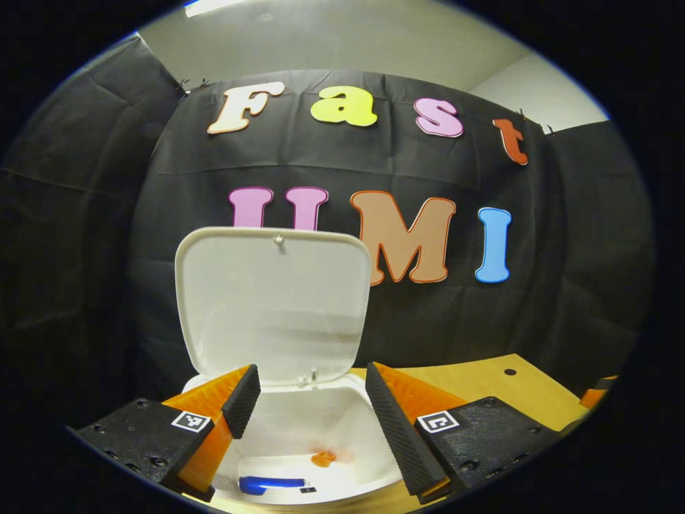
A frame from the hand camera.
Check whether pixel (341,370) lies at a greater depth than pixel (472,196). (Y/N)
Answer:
N.
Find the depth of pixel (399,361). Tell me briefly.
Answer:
Estimated at 0.667 meters.
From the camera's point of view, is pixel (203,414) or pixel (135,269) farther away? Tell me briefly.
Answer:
Pixel (135,269), I'd say.
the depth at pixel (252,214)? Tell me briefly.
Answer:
Roughly 0.600 meters from the viewpoint.
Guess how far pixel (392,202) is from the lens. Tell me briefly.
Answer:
The depth is 0.601 meters.
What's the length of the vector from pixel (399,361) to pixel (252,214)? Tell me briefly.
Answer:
Looks like 0.707 meters.
